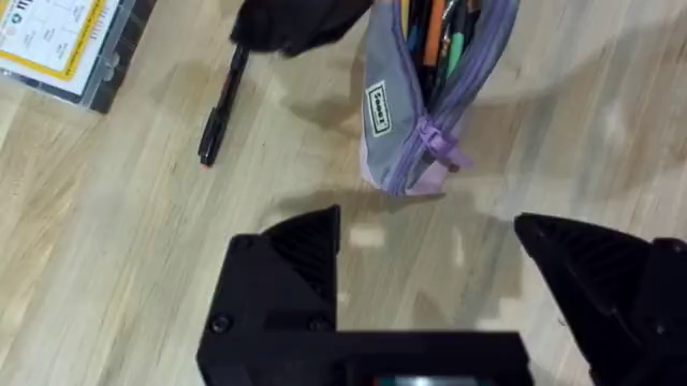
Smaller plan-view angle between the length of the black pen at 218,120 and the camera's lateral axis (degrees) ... 73
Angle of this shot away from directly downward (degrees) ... 7
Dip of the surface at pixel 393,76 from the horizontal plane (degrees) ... 56
